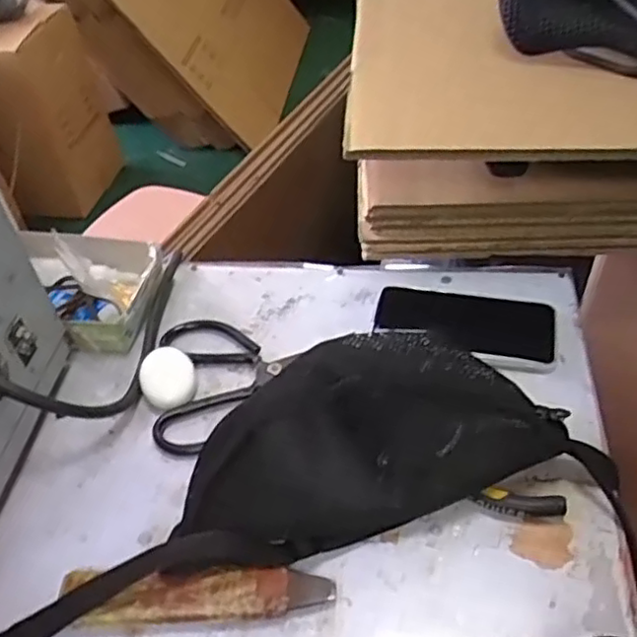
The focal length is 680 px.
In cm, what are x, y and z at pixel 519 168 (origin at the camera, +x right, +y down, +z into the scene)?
(17.5, -13.1, 59.0)

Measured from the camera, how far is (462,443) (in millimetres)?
477

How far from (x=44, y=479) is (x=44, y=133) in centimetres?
169.4

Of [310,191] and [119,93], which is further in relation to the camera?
[119,93]

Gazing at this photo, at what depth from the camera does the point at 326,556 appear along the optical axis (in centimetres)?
48.0

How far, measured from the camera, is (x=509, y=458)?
0.478 meters

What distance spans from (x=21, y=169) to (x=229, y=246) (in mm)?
1267

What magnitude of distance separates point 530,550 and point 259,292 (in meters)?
0.347

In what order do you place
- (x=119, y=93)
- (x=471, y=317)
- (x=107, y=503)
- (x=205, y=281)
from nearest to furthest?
(x=107, y=503) < (x=471, y=317) < (x=205, y=281) < (x=119, y=93)

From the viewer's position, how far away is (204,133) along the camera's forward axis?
2177 mm

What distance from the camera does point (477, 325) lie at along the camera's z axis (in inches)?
23.81

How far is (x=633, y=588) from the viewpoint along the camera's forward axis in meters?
0.453

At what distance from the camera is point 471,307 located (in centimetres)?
62.4

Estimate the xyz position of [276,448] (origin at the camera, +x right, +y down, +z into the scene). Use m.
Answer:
(-0.030, 0.092, 0.480)

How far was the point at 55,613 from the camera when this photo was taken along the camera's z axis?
46.0cm

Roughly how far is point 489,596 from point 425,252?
328 millimetres

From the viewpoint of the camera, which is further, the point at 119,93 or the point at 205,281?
the point at 119,93

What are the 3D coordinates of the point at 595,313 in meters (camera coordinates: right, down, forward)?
(0.316, -0.006, 0.773)

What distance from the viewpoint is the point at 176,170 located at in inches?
90.20

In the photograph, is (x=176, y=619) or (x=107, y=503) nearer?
(x=176, y=619)

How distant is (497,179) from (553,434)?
0.814ft

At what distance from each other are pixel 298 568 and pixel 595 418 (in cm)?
26.1

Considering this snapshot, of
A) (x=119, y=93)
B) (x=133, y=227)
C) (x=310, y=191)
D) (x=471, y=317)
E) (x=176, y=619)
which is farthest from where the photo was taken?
(x=119, y=93)
